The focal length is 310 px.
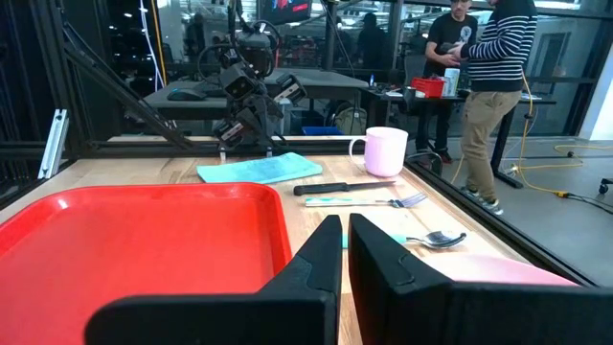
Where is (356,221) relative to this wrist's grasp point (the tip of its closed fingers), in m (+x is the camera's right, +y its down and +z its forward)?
(0.003, -0.003, -0.013)

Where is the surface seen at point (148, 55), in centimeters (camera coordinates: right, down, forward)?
(-154.1, -110.7, 290.8)

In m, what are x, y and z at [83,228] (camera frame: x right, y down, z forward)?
(-0.311, 0.076, 0.418)

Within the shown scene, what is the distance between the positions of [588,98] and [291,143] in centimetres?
496.6

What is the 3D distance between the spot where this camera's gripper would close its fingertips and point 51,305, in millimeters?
342

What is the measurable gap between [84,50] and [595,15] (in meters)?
5.207

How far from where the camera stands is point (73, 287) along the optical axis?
318mm

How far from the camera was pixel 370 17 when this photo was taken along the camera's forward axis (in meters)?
3.202

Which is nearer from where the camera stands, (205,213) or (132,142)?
(205,213)

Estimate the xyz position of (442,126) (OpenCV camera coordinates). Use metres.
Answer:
(1.285, -0.461, 3.065)

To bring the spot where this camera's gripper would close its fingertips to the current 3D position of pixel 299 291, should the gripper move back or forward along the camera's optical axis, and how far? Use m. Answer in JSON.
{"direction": "back", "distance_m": 0.052}

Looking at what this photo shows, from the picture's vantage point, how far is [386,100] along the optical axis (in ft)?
7.362

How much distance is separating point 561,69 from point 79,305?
16.832 ft

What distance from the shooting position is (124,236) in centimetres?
40.7

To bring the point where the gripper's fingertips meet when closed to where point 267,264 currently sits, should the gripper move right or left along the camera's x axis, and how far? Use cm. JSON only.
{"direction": "left", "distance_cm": 6.4}

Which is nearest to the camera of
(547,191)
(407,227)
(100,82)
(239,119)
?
(407,227)

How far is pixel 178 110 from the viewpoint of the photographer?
102.8 centimetres

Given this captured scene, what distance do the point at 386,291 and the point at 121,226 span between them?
0.463 metres

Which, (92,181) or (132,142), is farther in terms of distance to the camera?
(132,142)

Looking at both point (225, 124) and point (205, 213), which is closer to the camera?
point (205, 213)

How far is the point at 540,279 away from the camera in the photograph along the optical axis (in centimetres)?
35.4

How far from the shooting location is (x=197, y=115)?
3.420ft

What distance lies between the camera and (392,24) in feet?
10.627

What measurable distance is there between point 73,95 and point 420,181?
722mm

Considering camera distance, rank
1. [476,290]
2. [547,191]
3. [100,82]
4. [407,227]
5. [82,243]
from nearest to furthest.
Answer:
[476,290] < [82,243] < [407,227] < [100,82] < [547,191]

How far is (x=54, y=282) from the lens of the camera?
1.067 feet

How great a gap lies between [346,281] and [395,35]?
140.74 inches
